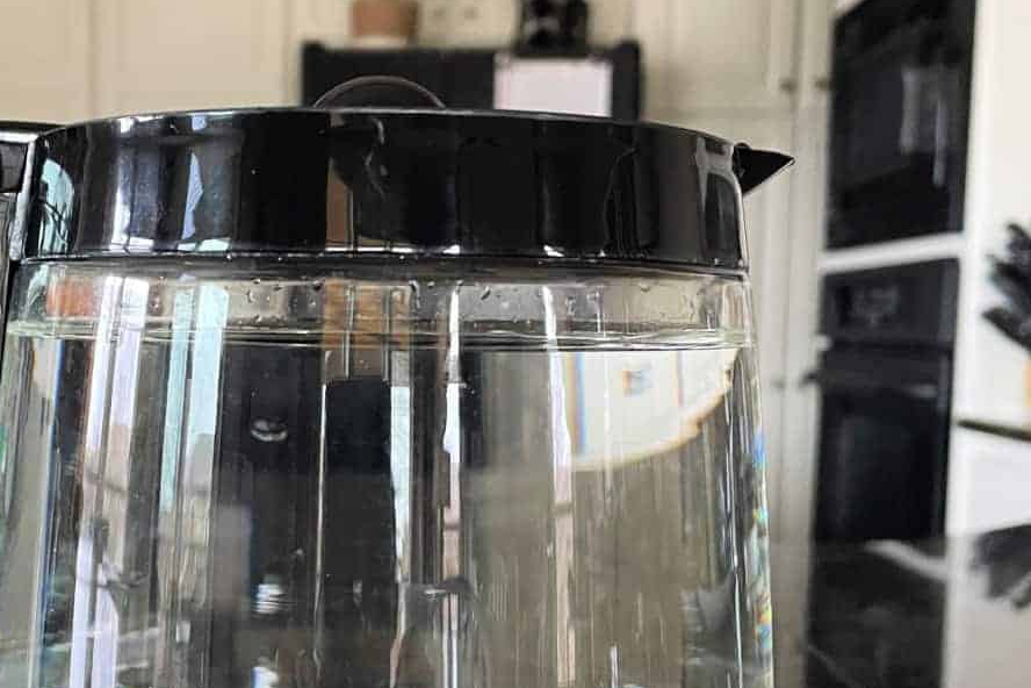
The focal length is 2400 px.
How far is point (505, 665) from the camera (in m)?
0.503
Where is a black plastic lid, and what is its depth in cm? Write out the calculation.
Position in the image: (393, 186)
Edge pixels: (36, 186), (778, 169)
Apparent size = √((778 − 36)² + (186 − 169)²) = 742 px
True size ≈ 13.7 cm
Distance from the camera = focal length × true size / apparent size = 2400 × 13.7 / 742 = 44.3 cm
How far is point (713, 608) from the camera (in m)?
0.499
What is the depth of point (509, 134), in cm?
43.9
